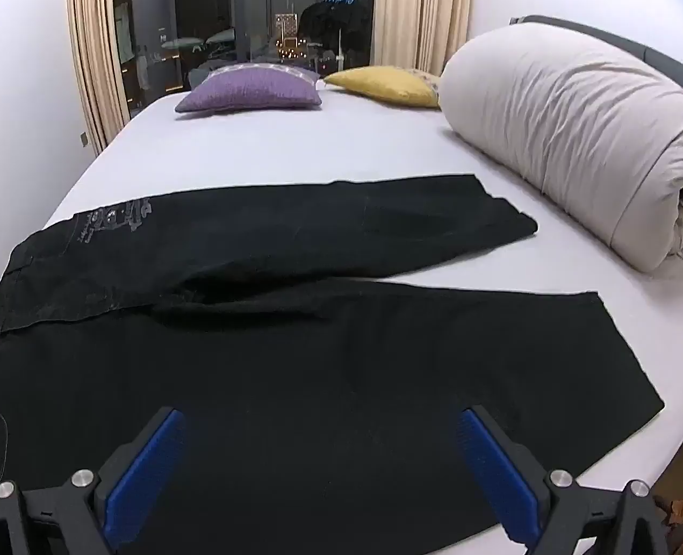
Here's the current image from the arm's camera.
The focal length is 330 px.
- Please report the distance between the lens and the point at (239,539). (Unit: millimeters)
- The camera is 148 millimeters from the point at (239,539).
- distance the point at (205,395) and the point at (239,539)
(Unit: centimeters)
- About 10.9 centimeters apart.
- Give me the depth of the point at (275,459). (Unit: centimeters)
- Roughly 18.9 centimeters.
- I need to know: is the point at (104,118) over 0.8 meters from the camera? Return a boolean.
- True
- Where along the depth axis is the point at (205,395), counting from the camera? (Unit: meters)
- Depth: 0.219 meters.
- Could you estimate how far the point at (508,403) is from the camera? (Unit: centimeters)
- 23.2 centimeters, roughly.
